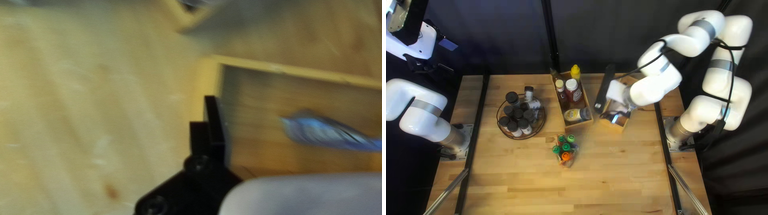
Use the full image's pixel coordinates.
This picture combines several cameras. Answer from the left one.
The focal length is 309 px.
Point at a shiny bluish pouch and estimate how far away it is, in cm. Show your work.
Pixel: (326, 130)
Opposite edges: (328, 147), (336, 120)
Span in the image = √((336 - 328)² + (147 - 120)²) = 28 px
Actual span ≈ 3.4 cm
Depth = focal length · actual span / span in the image = 309 · 3.4 / 28 = 37.5 cm
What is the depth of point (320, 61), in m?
0.382
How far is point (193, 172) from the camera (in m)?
0.101
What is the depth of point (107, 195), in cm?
35.2
